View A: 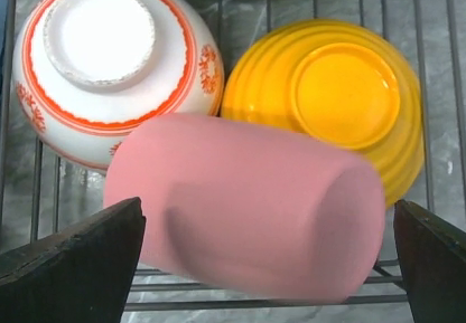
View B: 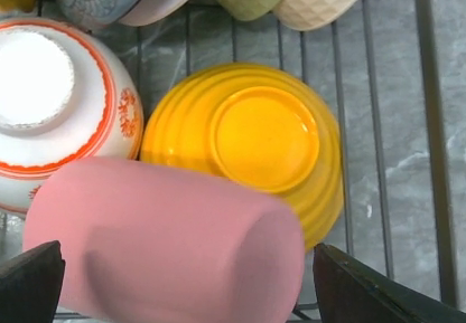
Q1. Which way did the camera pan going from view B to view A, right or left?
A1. left

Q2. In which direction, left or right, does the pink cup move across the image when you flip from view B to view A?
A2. right

